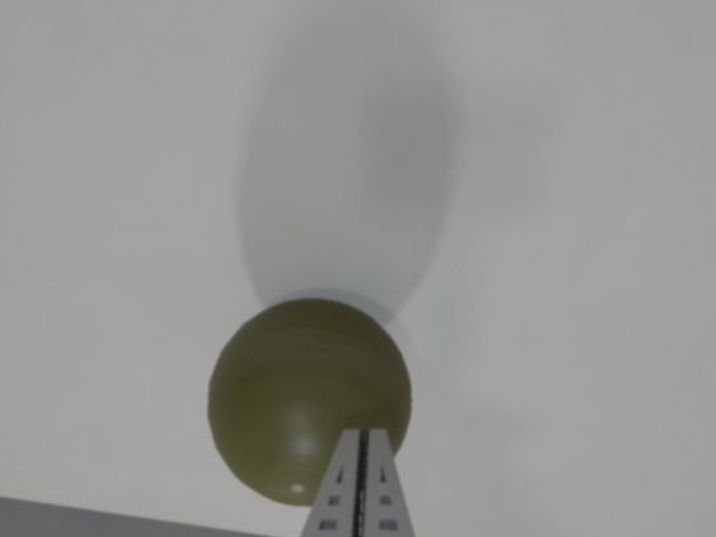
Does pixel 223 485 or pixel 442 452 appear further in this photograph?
pixel 223 485

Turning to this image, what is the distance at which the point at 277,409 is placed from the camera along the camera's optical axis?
0.144 m

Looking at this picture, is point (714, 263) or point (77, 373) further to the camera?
point (77, 373)

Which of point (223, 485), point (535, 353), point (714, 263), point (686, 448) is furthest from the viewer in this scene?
point (223, 485)

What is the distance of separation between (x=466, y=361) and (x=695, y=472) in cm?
13.6

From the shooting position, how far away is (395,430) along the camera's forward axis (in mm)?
157

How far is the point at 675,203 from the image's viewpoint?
0.546ft

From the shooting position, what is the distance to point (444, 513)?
0.891 ft

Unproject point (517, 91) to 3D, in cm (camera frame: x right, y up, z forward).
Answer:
(4.5, 5.0, 15.0)

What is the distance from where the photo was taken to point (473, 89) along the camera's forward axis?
150mm

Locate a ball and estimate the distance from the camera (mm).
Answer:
[303, 394], 145 mm

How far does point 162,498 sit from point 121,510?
2.7 centimetres

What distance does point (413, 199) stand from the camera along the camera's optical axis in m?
0.171

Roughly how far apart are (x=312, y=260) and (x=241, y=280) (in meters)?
0.028

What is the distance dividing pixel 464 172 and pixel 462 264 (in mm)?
34

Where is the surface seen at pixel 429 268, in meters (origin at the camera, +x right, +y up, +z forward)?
(0.025, 0.000, 0.185)

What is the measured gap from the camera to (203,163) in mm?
167

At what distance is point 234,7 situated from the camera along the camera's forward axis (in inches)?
5.59
